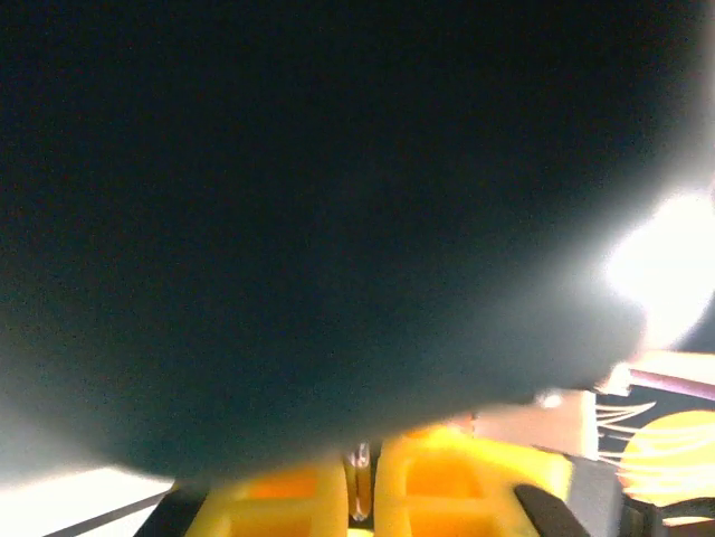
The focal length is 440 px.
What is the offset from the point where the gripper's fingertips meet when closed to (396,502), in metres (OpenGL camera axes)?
(0.004, 0.003, 0.035)

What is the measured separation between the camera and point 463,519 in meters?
0.059

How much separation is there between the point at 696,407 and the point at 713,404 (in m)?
0.021

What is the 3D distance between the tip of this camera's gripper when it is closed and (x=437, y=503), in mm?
36

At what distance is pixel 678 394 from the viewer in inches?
23.67

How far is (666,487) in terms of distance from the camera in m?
0.580

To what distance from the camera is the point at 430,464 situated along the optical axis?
71 mm

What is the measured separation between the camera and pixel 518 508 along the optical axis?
58 millimetres

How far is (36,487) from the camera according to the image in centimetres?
11.6

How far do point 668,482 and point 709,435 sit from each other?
8.3cm

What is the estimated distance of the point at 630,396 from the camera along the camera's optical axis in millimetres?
616

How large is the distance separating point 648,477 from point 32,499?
0.707 meters

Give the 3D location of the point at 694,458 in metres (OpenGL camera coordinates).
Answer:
(0.449, -0.247, -0.580)

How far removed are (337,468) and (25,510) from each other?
0.326ft

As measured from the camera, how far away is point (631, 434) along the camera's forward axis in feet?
1.983

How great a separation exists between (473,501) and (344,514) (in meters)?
0.018

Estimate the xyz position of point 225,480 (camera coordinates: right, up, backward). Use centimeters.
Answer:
(-1.9, -3.1, -6.4)

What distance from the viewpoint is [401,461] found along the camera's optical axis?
0.070 meters

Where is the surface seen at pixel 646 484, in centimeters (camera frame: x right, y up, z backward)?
(39.0, -28.7, -58.7)
